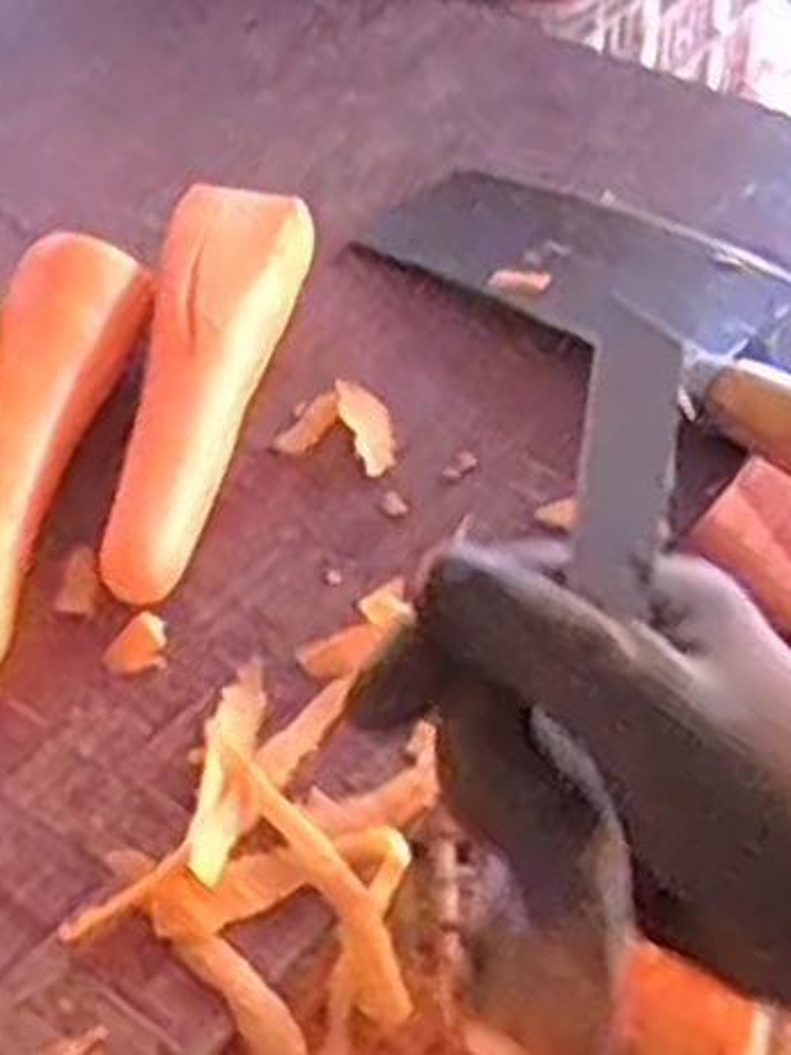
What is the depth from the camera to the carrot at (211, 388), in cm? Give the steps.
Opposite edges: (240, 188), (157, 603)
Actual size across the view ≈ 15.4 cm
Size in the image = √((240 - 157)² + (603 - 188)²) = 423 px
Focal length ≈ 1640 px
Distance from the camera = focal length × actual size / size in the image = 1640 × 15.4 / 423 = 59.7 cm
